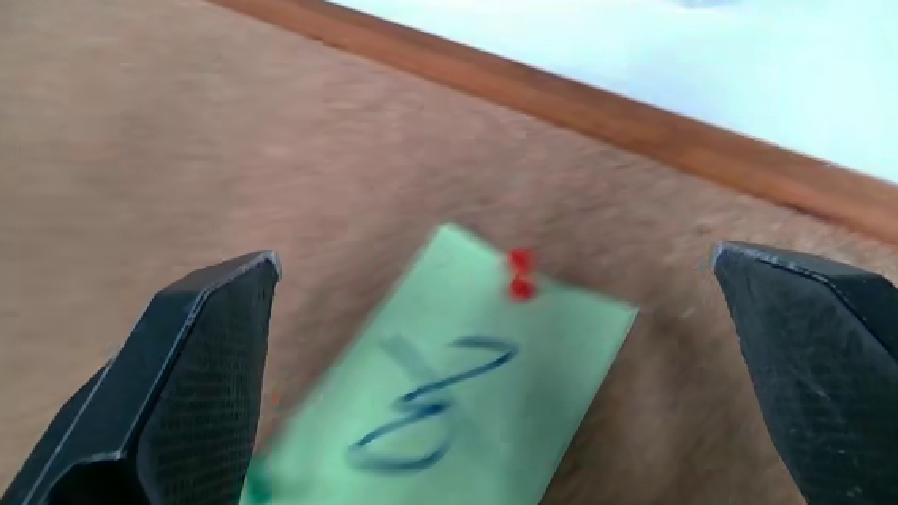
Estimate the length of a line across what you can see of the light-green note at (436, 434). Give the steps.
Physical span ≈ 5.4 cm
Edges: (323, 375), (543, 491)
Span in pixels = √((543 − 323)² + (491 − 375)²) = 249 px
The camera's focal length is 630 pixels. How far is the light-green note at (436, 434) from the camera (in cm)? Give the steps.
Distance = focal length × physical span ÷ span in pixels = 630 × 5.4 ÷ 249 = 13.7 cm
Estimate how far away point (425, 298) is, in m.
0.15
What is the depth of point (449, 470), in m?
0.13
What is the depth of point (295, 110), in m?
0.20
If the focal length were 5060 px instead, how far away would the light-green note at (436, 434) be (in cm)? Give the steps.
Distance = focal length × physical span ÷ span in pixels = 5060 × 5.4 ÷ 249 = 109.7 cm
